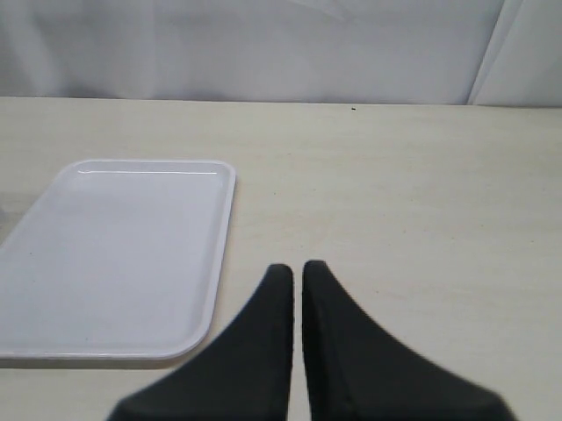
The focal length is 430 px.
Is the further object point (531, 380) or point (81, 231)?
point (81, 231)

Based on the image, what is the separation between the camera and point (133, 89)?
0.674 meters

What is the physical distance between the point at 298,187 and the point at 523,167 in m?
0.279

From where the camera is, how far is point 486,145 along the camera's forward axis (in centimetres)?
57.2

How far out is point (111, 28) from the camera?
62.7 cm

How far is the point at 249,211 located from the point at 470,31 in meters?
0.434

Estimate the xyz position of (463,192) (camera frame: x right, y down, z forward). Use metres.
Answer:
(0.202, -0.001, 0.480)

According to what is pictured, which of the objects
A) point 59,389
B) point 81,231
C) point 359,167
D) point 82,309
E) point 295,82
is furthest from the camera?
point 295,82

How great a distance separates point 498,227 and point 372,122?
0.828 ft

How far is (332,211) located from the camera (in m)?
0.446

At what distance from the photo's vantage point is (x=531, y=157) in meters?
0.549

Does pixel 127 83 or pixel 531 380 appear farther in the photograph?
pixel 127 83

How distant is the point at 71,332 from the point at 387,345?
0.986ft

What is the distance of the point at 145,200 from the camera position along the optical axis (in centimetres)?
45.1

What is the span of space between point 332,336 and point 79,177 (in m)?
0.468

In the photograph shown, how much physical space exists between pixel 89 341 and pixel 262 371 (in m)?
0.287

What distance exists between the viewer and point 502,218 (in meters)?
0.444

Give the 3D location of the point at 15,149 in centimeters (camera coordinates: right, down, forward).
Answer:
(-32.6, -5.4, 53.9)

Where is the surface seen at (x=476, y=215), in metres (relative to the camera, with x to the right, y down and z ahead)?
(0.201, 0.023, 0.447)

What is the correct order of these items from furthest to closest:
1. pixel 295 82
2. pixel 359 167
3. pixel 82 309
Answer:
pixel 295 82 > pixel 359 167 > pixel 82 309

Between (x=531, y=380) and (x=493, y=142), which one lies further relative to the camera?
(x=493, y=142)

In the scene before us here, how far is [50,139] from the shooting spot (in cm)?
56.3

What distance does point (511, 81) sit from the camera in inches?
25.65
